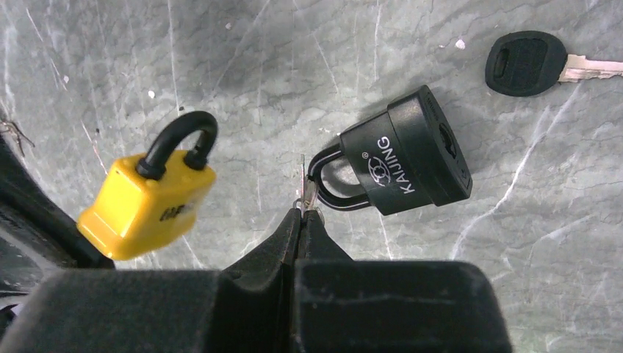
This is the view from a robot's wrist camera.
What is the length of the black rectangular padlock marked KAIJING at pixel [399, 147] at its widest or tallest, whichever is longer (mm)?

I'd say 85 mm.

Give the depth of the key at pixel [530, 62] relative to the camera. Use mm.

Its depth is about 134 mm.

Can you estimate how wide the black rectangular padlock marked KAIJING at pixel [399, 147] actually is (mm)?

Just about 51 mm.

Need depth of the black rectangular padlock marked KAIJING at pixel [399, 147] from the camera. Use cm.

Estimated at 15.2 cm.

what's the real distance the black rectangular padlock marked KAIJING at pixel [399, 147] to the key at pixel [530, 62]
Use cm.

6.4 cm

